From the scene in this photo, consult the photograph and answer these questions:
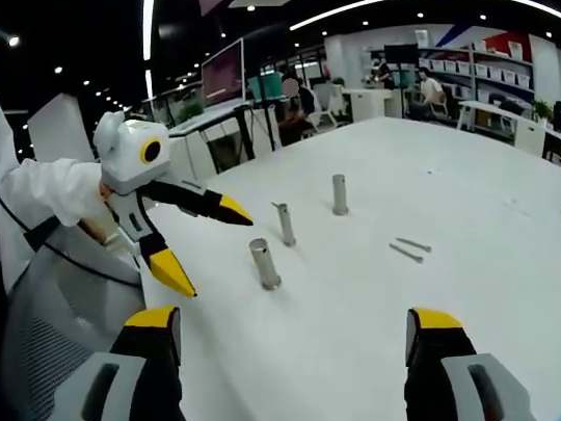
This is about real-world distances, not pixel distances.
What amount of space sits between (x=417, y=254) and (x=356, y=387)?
0.182 m

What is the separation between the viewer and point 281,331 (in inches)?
7.89

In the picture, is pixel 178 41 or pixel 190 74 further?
pixel 190 74

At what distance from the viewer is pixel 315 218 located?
0.356m

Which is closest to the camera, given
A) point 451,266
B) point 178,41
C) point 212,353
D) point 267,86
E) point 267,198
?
point 212,353

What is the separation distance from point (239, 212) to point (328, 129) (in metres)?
2.513

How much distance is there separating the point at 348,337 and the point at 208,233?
29.3 cm

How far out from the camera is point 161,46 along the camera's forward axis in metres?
3.052

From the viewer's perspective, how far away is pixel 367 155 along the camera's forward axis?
1.814 feet

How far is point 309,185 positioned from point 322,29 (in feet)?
20.681

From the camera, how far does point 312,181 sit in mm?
475

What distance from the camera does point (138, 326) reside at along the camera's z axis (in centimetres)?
7.4

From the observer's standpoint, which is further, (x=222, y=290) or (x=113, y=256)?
(x=113, y=256)

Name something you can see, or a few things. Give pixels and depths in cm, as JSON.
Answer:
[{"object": "loose cotter pins", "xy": [407, 254], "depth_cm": 24.6}]

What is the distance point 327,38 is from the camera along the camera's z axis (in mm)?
4510

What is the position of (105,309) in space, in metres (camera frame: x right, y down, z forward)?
(-0.240, 0.133, 0.206)

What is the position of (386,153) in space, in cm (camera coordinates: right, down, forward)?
(29.4, -15.9, 54.7)

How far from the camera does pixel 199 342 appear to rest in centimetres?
19.8
